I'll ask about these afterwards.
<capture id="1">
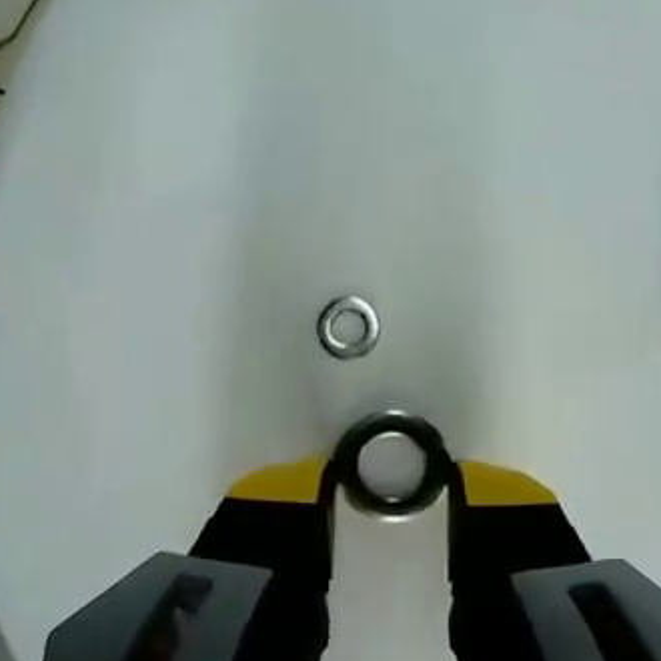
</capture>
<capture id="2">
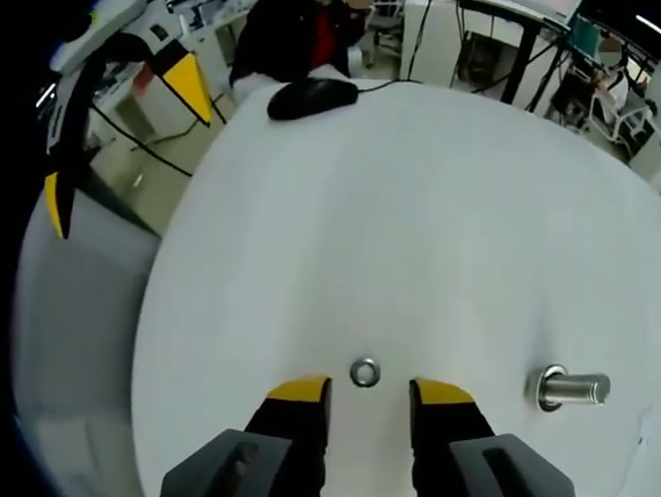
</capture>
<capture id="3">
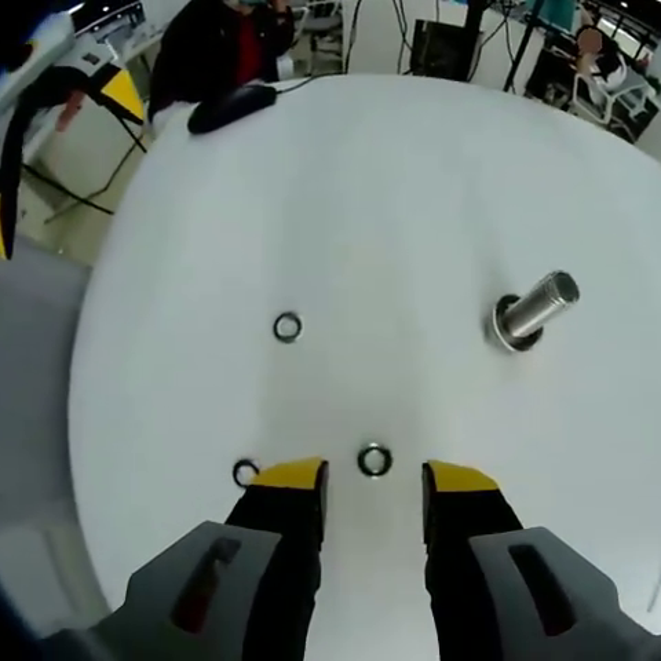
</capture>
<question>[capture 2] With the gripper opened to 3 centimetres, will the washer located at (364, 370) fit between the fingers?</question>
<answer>Yes</answer>
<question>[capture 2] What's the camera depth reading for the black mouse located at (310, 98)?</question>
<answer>The camera is 21.6 centimetres from the black mouse located at (310, 98).</answer>
